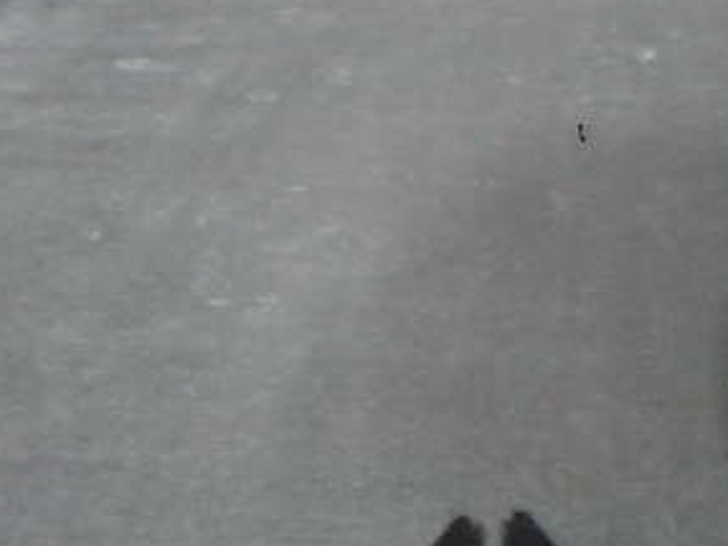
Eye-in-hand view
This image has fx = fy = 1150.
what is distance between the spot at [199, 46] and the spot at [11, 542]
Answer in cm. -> Roughly 33.0 centimetres.
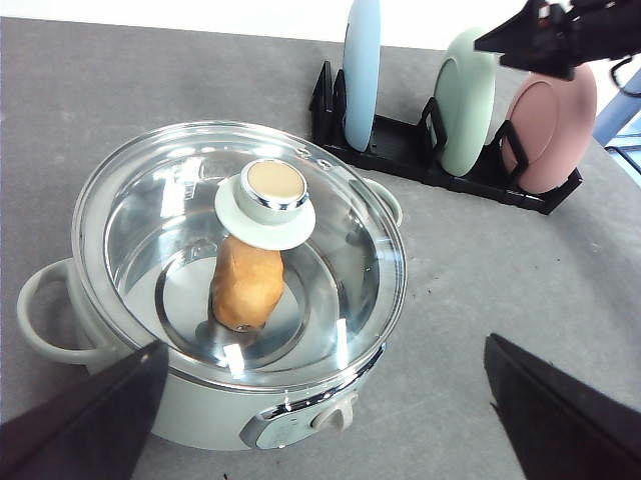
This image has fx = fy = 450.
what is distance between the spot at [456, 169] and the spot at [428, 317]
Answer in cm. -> Roughly 24.4 centimetres.
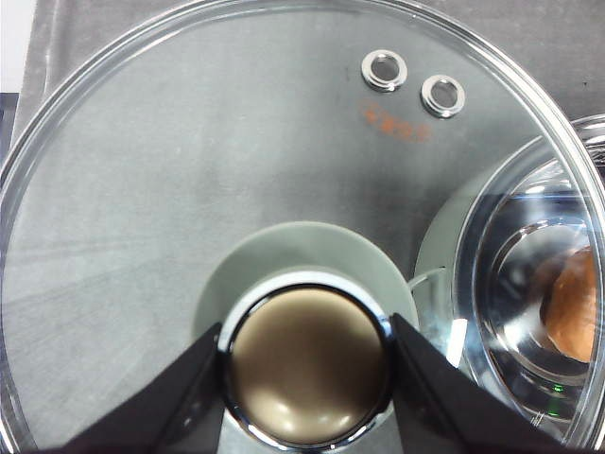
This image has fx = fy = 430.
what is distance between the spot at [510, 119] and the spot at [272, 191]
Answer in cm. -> Roughly 25.0 centimetres.
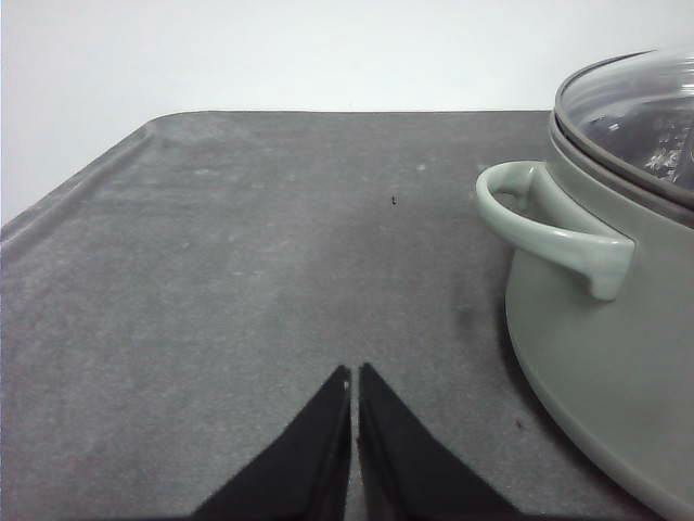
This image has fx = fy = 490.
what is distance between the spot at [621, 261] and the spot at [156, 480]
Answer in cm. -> Roughly 22.3 centimetres.
